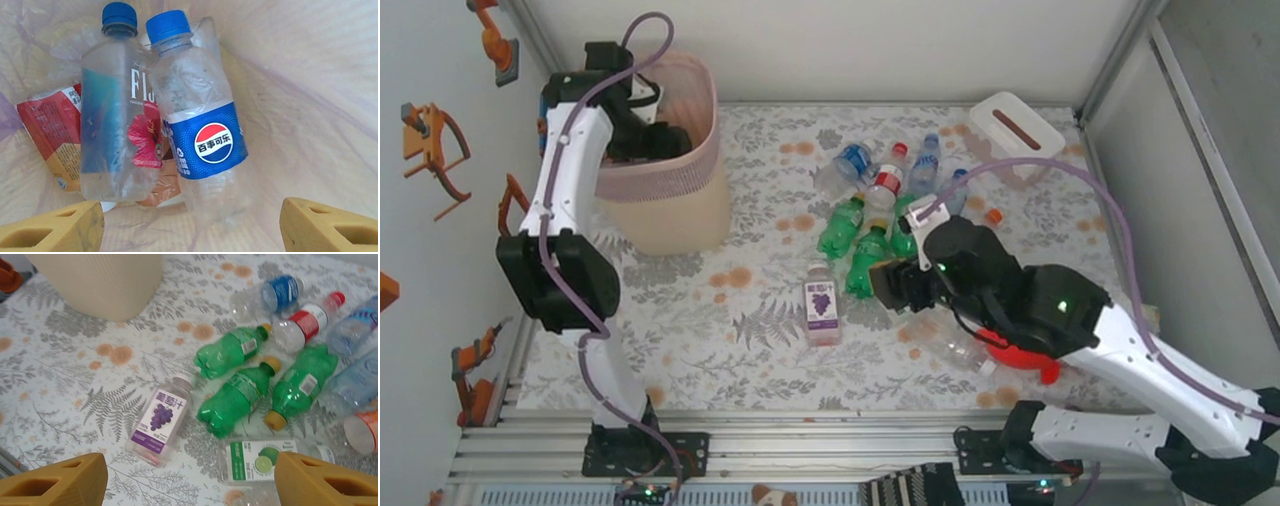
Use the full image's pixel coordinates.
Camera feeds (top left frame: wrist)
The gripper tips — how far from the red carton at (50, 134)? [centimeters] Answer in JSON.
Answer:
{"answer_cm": 16.5}
